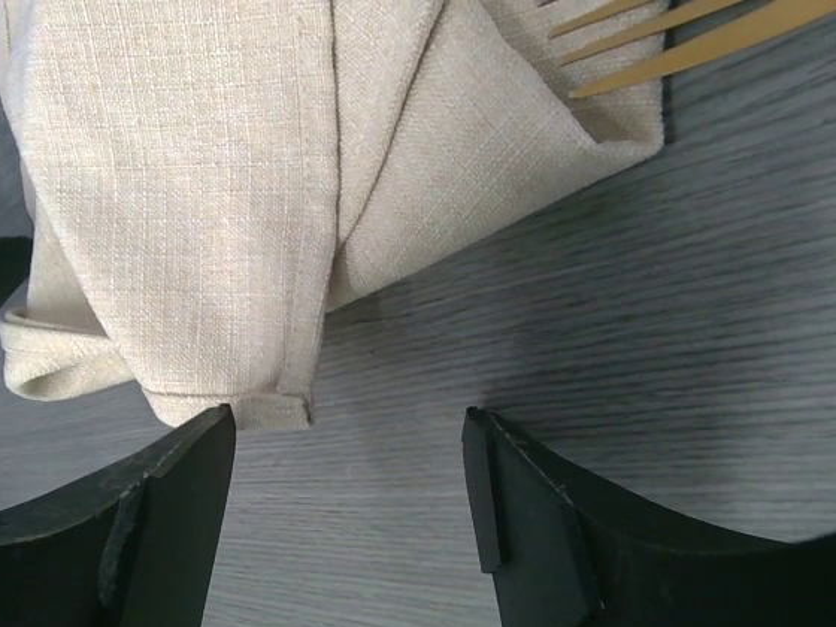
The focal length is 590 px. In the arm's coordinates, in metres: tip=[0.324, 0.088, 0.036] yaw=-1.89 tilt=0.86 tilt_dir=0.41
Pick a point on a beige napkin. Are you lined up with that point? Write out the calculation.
Beige napkin: pixel (244, 164)
Spot straight below the gripper: (399, 403)
Gap right in the image ≈ -0.036 m
Gap up in the image ≈ 0.065 m
Image right, in the arm's axes = (cos(yaw), sin(yaw)) = (cos(-1.89), sin(-1.89)) = (-0.314, -0.949)
Image up, in the arm's axes = (-sin(yaw), cos(yaw)) = (0.949, -0.314)
Move = gap right × image right + gap up × image up = -0.036 × (-0.314, -0.949) + 0.065 × (0.949, -0.314) = (0.073, 0.014) m
Target = tip + move = (0.324, 0.088) + (0.073, 0.014) = (0.397, 0.102) m
Distance to move = √(0.073² + 0.014²) = 0.074 m
Lined up (within 0.02 m)? 0.074 ≥ 0.02, so no
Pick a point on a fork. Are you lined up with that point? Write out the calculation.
Fork: pixel (754, 29)
Spot straight below the gripper: (399, 403)
Gap right in the image ≈ 0.073 m
Gap up in the image ≈ 0.085 m
Image right, in the arm's axes = (cos(yaw), sin(yaw)) = (cos(-1.89), sin(-1.89)) = (-0.314, -0.949)
Image up, in the arm's axes = (-sin(yaw), cos(yaw)) = (0.949, -0.314)
Move = gap right × image right + gap up × image up = 0.073 × (-0.314, -0.949) + 0.085 × (0.949, -0.314) = (0.058, -0.096) m
Target = tip + move = (0.324, 0.088) + (0.058, -0.096) = (0.382, -0.008) m
Distance to move = √(0.058² + (-0.096)²) = 0.112 m
Lined up (within 0.02 m)? 0.112 ≥ 0.02, so no
